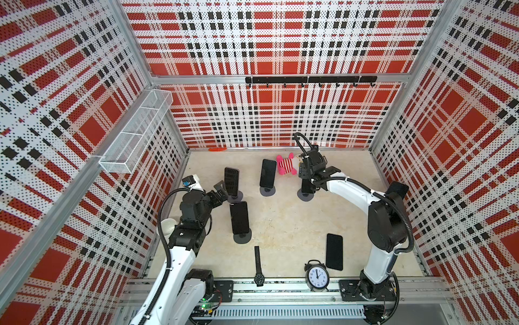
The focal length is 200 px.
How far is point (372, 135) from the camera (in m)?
1.20
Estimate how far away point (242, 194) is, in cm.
103.2
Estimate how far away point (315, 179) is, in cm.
68.4
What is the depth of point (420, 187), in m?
0.88
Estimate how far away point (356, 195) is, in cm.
55.7
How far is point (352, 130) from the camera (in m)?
1.19
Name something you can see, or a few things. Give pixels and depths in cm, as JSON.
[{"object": "black phone", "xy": [334, 260], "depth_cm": 81.7}, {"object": "grey phone stand", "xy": [305, 197], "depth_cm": 101.8}, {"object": "grey phone stand", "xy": [239, 198], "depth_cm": 101.3}, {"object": "black phone", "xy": [232, 175], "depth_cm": 92.4}, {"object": "black phone", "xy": [267, 178], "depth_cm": 96.4}, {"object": "grey phone stand", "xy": [239, 238], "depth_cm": 88.3}]
